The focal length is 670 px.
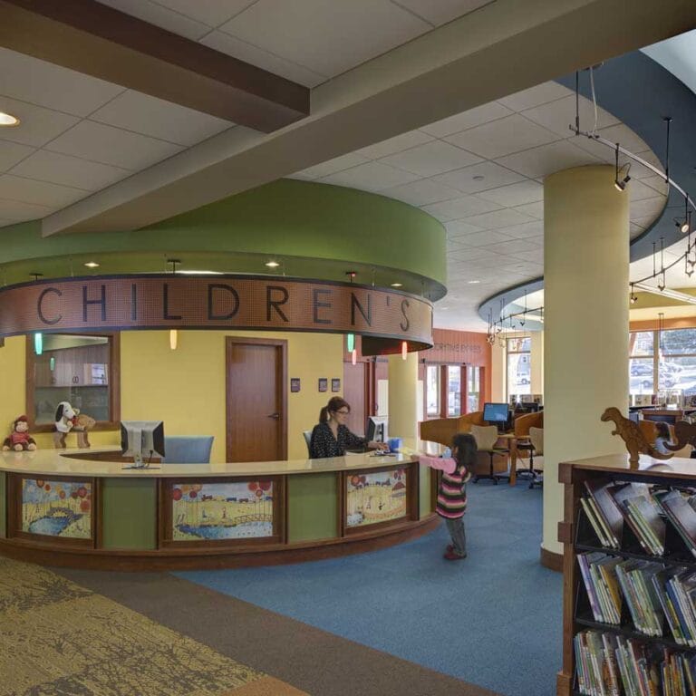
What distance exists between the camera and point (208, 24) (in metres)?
3.11

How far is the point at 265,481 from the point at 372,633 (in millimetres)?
2073

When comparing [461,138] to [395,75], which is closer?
[395,75]

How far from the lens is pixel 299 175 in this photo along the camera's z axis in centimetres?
595

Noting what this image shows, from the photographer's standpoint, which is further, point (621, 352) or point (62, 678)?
point (621, 352)

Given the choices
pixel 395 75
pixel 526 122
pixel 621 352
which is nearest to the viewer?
pixel 395 75

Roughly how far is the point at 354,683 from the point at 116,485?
3.24m

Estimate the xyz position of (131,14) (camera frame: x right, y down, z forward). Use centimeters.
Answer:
(-97, -149, 302)

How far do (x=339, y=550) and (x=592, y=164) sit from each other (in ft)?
13.4

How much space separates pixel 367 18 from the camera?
306 cm

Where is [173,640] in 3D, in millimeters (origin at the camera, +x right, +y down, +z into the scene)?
(-1094, 1833, 4230)

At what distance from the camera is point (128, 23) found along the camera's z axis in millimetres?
3018

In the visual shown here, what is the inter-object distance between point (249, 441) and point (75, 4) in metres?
8.32

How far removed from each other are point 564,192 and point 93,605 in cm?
502

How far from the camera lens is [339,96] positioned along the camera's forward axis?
3.62 m

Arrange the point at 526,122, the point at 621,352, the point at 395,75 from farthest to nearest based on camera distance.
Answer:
the point at 621,352, the point at 526,122, the point at 395,75

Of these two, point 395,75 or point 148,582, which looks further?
point 148,582

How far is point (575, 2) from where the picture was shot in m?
2.60

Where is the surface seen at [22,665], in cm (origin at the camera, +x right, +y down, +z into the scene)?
(-185, 181, 384)

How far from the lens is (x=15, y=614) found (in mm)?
4668

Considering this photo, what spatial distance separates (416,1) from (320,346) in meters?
8.91

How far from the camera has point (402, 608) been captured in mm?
4844

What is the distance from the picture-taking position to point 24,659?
3.92 metres
